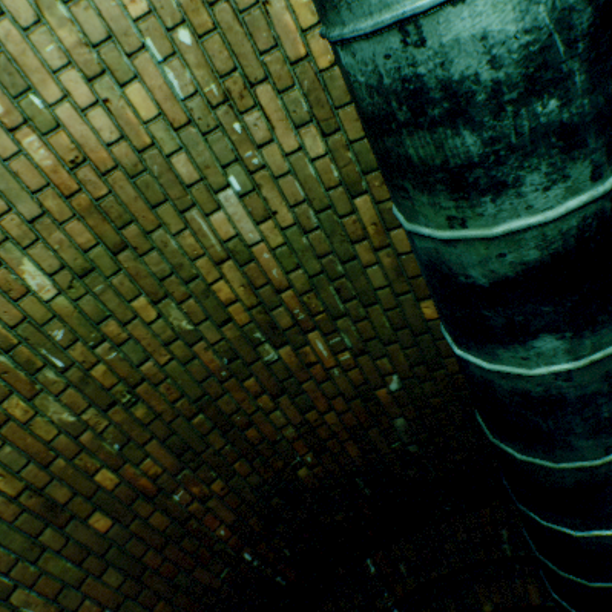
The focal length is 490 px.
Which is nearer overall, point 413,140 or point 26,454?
point 413,140

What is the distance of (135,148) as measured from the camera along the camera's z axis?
2.13 m

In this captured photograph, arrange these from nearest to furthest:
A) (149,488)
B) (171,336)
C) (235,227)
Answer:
(235,227), (171,336), (149,488)

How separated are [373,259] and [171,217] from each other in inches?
40.1

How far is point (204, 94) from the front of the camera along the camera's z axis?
6.78 feet

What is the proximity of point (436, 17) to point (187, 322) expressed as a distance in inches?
77.4

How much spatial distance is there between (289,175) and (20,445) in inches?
70.9

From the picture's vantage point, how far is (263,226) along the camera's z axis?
2.41 metres

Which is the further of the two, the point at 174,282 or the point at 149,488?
the point at 149,488

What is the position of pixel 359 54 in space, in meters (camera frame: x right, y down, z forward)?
(0.11, -0.52, 1.05)

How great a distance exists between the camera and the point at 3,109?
6.33 feet

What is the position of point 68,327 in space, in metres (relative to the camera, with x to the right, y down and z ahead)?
(-1.13, 0.11, 2.32)

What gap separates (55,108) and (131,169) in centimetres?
35

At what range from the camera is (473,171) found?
1075 mm

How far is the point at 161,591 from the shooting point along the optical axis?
2.92 metres

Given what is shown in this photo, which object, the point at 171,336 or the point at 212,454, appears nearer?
the point at 171,336

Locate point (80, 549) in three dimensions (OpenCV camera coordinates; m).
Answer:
(-1.20, 1.30, 2.54)

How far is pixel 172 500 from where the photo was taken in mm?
2876

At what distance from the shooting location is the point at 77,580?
253 cm

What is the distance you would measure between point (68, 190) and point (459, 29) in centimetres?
177

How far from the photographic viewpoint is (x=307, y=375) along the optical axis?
2.95 meters

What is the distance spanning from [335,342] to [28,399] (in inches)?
63.1

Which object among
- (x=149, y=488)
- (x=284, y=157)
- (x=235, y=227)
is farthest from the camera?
(x=149, y=488)
